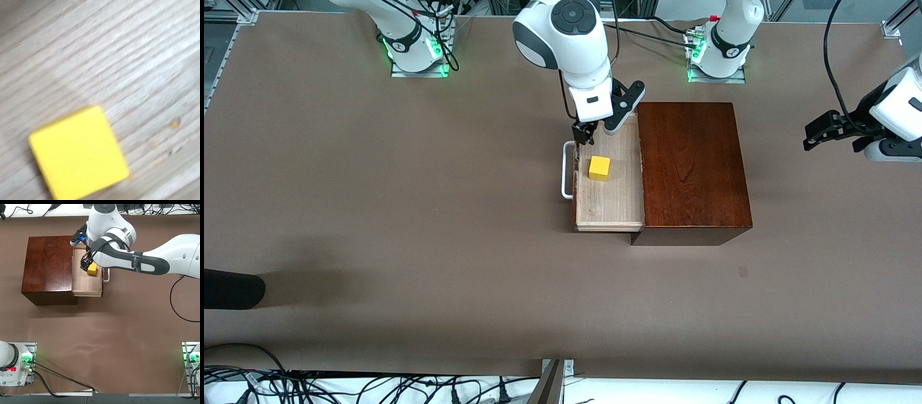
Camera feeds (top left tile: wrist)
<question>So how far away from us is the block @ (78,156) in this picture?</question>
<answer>The estimated depth of the block @ (78,156) from the camera is 25 cm.</answer>
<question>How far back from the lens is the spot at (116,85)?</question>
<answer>In camera coordinates, the spot at (116,85) has a depth of 30 cm.</answer>
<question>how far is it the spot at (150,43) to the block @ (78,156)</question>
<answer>Taking depth into account, the spot at (150,43) and the block @ (78,156) are 11 cm apart.</answer>
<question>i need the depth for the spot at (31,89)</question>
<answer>The scene depth at the spot at (31,89) is 29 cm.</answer>
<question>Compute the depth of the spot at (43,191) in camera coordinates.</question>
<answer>The scene depth at the spot at (43,191) is 29 cm.</answer>
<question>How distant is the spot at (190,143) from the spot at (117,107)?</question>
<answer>The vector from the spot at (117,107) to the spot at (190,143) has a length of 6 cm.</answer>
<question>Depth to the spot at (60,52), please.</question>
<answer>The range from the camera to the spot at (60,52) is 29 cm.</answer>
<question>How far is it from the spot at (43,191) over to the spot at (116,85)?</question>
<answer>A straight line from the spot at (43,191) to the spot at (116,85) would be 10 cm long.</answer>
